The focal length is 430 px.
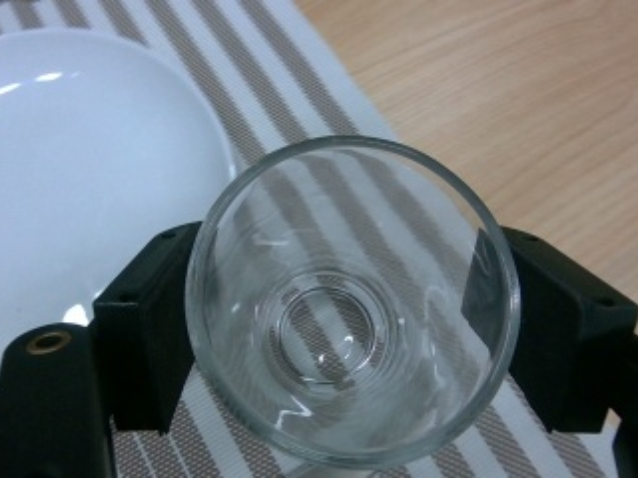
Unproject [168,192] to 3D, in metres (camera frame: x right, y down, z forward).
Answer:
(-0.073, -0.023, 0.205)

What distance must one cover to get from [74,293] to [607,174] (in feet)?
0.86

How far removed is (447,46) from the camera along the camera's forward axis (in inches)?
9.29

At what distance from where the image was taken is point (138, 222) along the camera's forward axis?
0.670ft

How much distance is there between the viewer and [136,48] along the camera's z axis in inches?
8.50

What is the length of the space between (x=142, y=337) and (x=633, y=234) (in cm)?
22.6

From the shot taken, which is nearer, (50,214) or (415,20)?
(50,214)

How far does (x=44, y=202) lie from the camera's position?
20.8 cm

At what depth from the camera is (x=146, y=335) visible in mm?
70

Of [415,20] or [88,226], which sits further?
[415,20]

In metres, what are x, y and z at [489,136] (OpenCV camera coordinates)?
(0.086, -0.052, 0.222)

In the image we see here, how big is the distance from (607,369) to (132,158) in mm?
207

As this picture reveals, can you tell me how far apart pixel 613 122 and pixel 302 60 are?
0.16 metres

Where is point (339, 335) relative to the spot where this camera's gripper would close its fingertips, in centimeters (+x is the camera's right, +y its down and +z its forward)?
(0.3, 3.4, 6.7)

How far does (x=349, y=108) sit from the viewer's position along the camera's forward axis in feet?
0.74

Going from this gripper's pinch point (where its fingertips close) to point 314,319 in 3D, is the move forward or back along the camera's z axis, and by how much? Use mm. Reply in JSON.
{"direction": "forward", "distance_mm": 69}

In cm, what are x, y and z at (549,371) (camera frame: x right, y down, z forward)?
(4.2, 2.4, 8.0)

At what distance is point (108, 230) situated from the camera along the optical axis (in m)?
0.20

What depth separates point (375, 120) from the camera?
223 mm

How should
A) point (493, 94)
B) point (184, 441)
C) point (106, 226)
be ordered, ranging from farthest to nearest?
point (493, 94) > point (106, 226) > point (184, 441)

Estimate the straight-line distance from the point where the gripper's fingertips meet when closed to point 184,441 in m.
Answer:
0.12

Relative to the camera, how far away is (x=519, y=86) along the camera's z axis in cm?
23.0

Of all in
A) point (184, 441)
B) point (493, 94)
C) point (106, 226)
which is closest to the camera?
point (184, 441)

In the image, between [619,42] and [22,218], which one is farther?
[619,42]

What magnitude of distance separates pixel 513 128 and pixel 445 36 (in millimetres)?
64

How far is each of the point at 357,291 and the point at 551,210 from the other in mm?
108

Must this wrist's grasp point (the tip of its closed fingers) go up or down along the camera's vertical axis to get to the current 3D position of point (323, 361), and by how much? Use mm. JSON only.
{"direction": "down", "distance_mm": 44}
